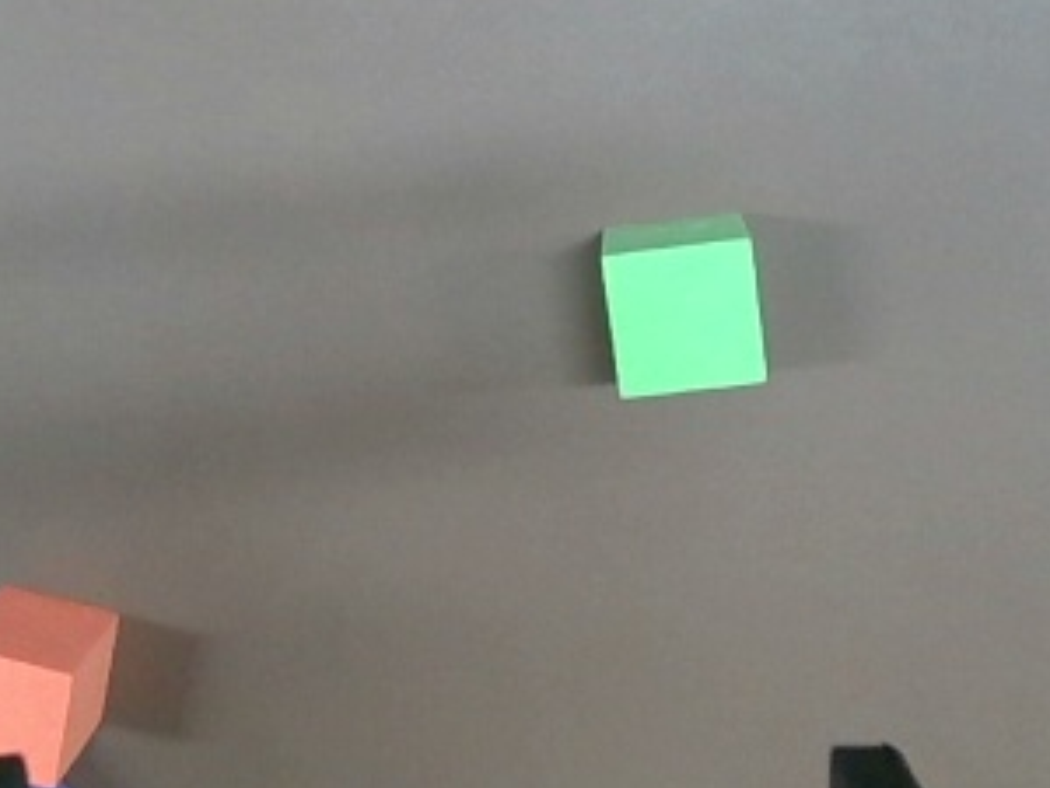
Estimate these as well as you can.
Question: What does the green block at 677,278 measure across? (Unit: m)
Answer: approx. 0.059 metres

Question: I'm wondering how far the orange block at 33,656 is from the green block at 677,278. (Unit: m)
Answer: approx. 0.331 metres

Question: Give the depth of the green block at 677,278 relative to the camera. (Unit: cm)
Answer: approx. 54.7 centimetres

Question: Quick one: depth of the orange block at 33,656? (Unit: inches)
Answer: approx. 23.6 inches

